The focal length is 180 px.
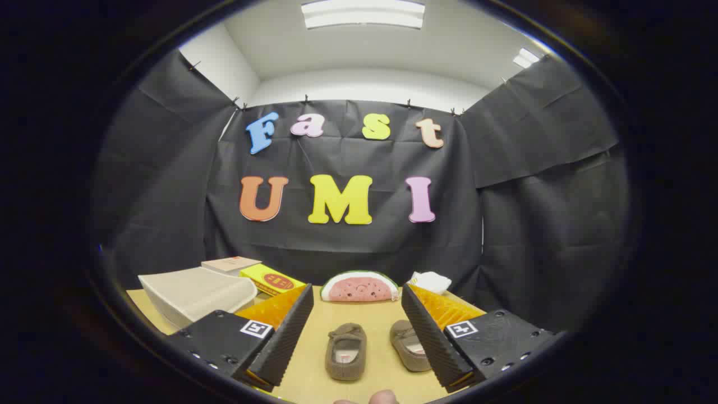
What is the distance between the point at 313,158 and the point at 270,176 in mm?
300

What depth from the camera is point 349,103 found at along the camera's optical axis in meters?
1.139

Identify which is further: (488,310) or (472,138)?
(472,138)

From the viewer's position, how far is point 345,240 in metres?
0.967

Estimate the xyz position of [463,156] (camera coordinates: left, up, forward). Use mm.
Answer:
(-668, 372, 1052)

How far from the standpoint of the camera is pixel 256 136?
104.6cm

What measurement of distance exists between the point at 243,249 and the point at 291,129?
94.9 centimetres

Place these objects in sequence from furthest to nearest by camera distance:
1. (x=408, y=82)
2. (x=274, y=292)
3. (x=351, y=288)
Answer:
1. (x=408, y=82)
2. (x=351, y=288)
3. (x=274, y=292)

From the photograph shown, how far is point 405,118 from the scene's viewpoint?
1149 mm

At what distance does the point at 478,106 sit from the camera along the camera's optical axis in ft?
2.908

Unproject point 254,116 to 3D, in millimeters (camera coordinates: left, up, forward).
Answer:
(873, 805, 1076)

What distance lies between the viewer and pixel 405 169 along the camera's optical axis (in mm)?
1074

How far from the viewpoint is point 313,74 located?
136.1cm

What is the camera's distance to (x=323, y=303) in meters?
0.575

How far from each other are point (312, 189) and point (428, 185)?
688 mm

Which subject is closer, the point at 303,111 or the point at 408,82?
the point at 303,111

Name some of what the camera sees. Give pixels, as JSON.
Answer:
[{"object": "tan wooden table", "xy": [314, 387]}]

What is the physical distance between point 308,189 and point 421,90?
1.440m
